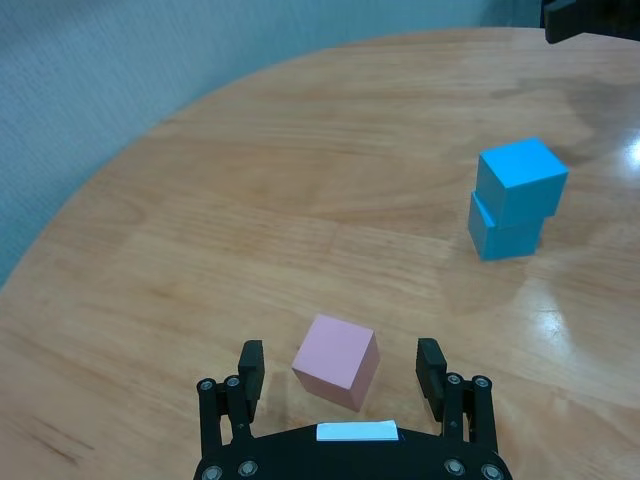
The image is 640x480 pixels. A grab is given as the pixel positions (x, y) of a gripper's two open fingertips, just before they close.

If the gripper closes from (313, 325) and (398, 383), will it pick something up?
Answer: Yes

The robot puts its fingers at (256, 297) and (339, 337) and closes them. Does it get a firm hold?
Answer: No

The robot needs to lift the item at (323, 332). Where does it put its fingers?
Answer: [[291, 348], [398, 390]]

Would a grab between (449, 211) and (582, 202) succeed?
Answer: Yes

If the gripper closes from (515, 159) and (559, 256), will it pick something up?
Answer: Yes

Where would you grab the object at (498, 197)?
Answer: [[461, 214], [566, 196]]

